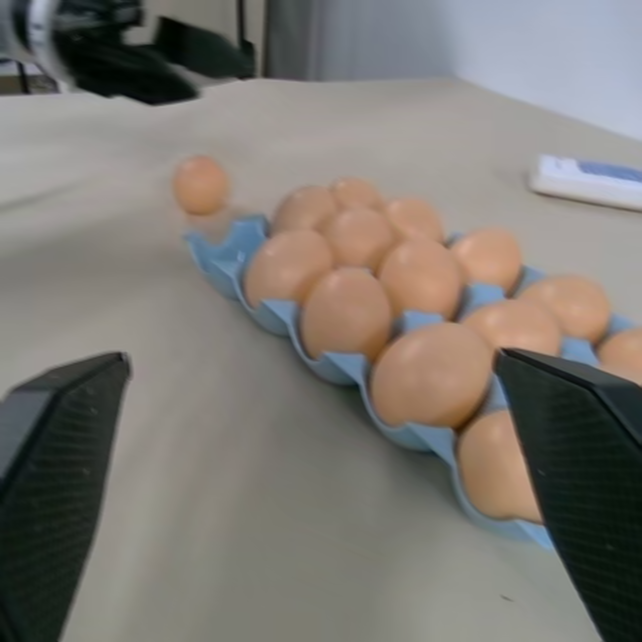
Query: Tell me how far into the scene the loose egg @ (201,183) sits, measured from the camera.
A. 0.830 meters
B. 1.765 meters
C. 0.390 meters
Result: C
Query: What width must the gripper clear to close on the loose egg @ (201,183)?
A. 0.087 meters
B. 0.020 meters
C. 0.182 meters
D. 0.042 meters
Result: D
